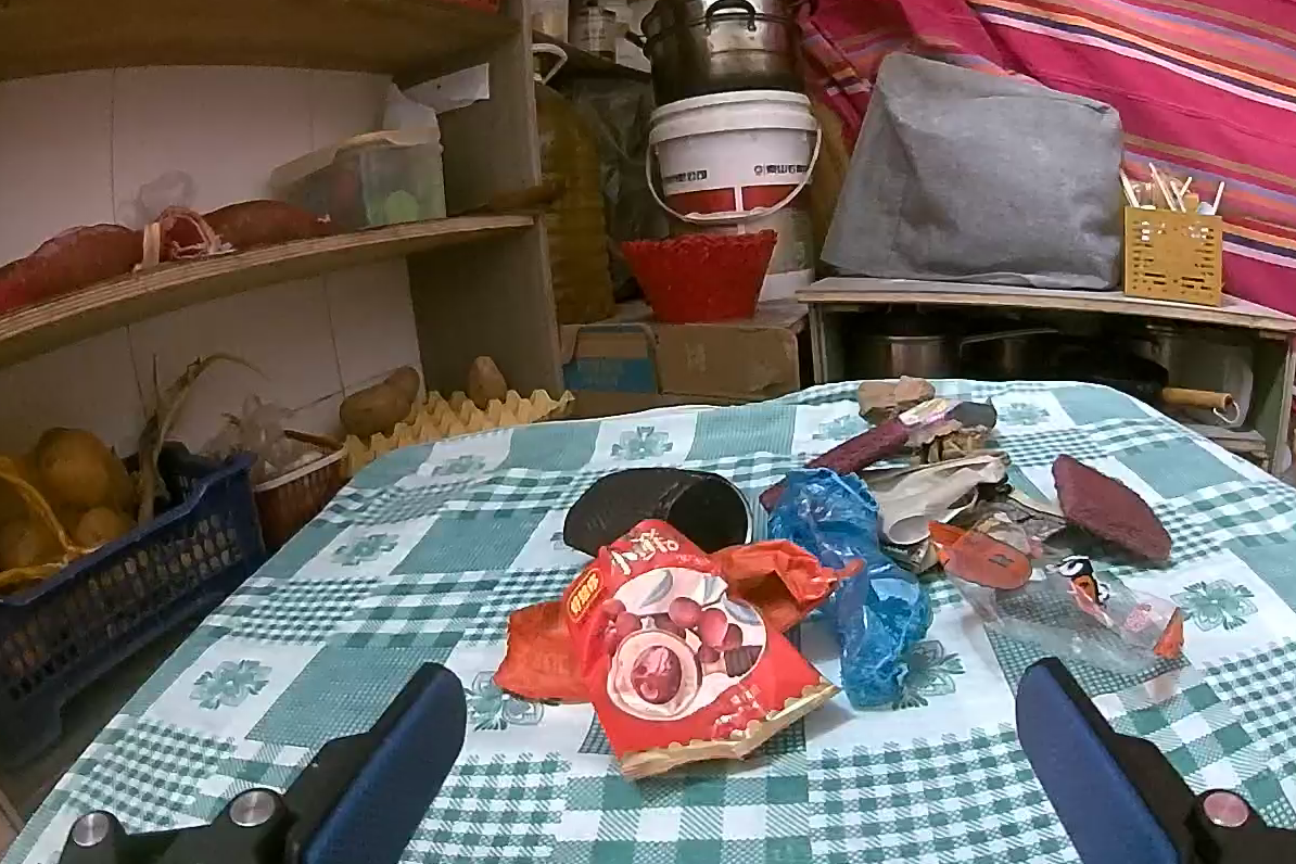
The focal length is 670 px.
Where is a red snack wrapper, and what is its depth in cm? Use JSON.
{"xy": [685, 674], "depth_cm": 23.7}
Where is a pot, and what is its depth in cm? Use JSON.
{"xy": [722, 33], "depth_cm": 94.2}
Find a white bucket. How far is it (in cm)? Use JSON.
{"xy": [734, 155], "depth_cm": 102.5}
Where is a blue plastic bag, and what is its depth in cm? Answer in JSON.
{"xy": [878, 611], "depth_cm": 23.2}
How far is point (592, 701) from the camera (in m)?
0.232
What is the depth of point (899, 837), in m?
0.177
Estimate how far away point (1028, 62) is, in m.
0.993
